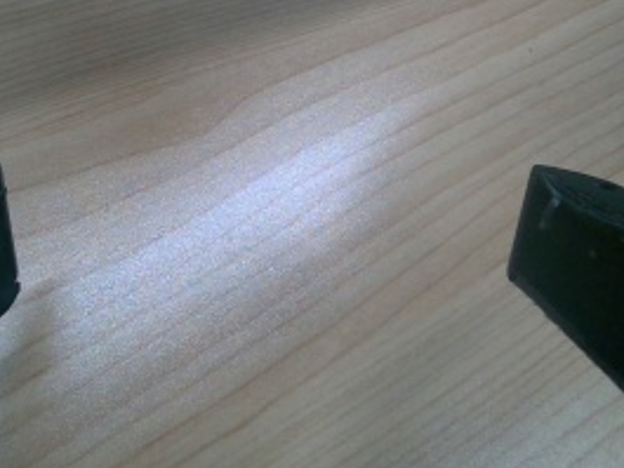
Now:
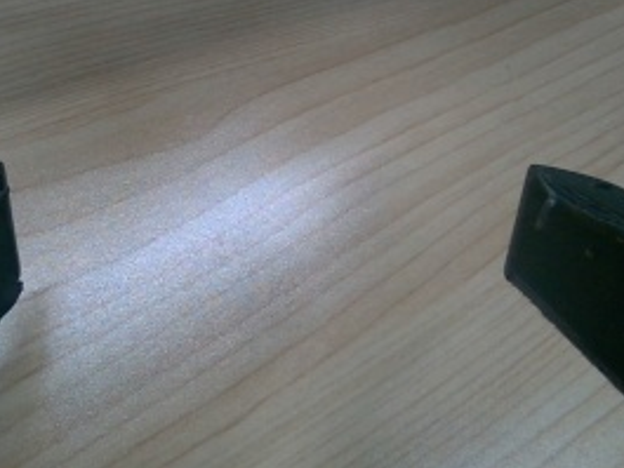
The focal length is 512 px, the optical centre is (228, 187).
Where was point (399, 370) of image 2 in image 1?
[415, 368]
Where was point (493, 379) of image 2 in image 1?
[515, 377]
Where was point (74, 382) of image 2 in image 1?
[80, 382]
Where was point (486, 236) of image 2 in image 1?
[507, 227]
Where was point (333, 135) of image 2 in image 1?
[345, 125]
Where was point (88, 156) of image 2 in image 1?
[93, 152]
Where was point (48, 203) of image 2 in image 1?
[53, 201]
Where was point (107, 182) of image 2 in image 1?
[113, 178]
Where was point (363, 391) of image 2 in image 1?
[378, 390]
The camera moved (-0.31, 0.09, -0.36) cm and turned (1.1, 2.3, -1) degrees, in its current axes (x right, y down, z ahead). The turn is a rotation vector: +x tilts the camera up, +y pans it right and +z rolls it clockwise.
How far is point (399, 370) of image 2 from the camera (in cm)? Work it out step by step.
In image 1: (415, 368)
Lens distortion: small
With the camera's turn undone = (415, 368) rotated by (-1.1, -2.3, 1) degrees = (390, 380)
Parallax in y = 380 - 370 = 10 px
Pixels from centre = 380 - 187 = 193 px
Depth = (focal length * move down - pixels from centre * move ahead) / parallax = (512 * 0.09 - 193 * (-0.36)) / 10 = (46.08 - (-69.48)) / 10 = 115.56 / 10 = 11.6 cm
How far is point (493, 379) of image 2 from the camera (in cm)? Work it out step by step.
In image 1: (515, 377)
Lens distortion: small
With the camera's turn undone = (515, 377) rotated by (-1.1, -2.3, 1) degrees = (487, 389)
Parallax in y = 389 - 379 = 10 px
Pixels from centre = 389 - 187 = 202 px
Depth = (focal length * move down - pixels from centre * move ahead) / parallax = (512 * 0.09 - 202 * (-0.36)) / 10 = (46.08 - (-72.72)) / 10 = 118.8 / 10 = 11.9 cm
